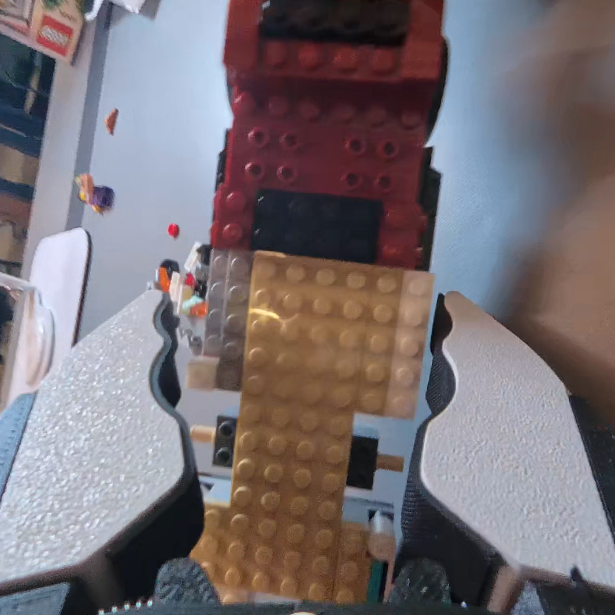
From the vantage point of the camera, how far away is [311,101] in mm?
113

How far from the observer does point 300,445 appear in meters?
0.116

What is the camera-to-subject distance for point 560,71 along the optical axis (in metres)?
0.135

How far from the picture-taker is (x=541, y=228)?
13.1cm

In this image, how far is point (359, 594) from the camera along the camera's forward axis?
0.117 metres

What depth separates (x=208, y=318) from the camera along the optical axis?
122mm

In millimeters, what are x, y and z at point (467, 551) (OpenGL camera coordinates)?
(23, -35, -65)

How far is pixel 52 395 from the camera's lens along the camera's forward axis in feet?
0.284

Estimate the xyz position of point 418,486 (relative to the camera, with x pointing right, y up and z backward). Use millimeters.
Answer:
(17, -28, -70)

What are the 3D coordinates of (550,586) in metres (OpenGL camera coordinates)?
(0.031, -0.036, -0.058)

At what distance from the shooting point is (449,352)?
10.0 centimetres

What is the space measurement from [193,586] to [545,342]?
0.107 meters

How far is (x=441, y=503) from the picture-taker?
0.223 feet
